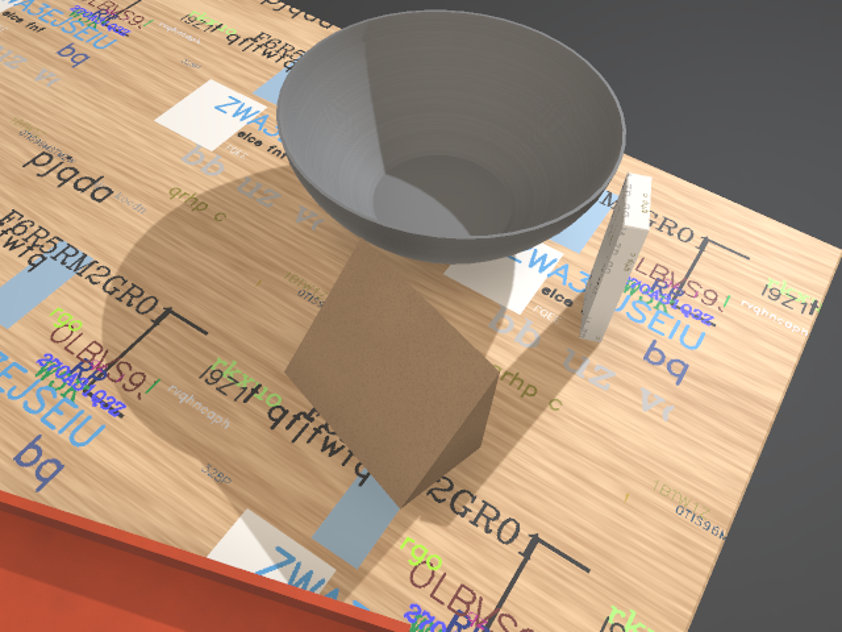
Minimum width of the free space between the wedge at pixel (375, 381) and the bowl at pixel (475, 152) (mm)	10 mm
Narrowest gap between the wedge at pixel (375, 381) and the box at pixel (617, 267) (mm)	118 mm
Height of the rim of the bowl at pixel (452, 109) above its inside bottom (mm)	96 mm
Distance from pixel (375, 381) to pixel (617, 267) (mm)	174 mm
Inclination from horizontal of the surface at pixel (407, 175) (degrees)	0 deg
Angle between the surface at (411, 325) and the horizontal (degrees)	54 deg
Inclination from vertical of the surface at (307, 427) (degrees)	90 deg
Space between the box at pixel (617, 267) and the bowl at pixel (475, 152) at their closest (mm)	10 mm
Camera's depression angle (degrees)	54 deg
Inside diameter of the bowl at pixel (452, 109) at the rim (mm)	249 mm
